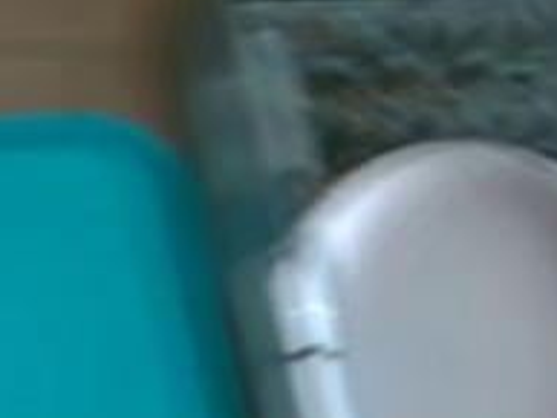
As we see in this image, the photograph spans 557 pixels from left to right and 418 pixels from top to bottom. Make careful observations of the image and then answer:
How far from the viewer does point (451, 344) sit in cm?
54.3

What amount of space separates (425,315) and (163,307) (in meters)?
0.149

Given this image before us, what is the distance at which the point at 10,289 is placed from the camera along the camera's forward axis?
461 mm

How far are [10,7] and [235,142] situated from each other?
149 millimetres

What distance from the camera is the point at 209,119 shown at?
0.506 metres

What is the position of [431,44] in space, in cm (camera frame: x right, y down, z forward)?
(8.7, -9.6, 61.1)

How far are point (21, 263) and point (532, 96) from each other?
1.120 feet

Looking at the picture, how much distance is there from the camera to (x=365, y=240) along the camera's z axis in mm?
539

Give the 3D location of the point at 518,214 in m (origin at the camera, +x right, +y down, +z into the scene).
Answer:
(0.128, 0.005, 0.556)

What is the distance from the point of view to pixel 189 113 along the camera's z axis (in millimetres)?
524

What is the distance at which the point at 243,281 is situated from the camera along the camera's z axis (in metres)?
0.486

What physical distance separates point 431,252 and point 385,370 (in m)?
0.074

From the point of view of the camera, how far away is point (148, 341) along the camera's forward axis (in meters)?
0.489

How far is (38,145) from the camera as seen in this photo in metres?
0.489

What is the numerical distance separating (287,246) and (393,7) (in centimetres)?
20.1

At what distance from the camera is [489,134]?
61.5 cm

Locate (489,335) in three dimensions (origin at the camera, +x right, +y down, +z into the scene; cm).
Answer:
(11.3, 7.1, 54.3)

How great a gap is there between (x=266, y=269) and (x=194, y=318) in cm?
5.4
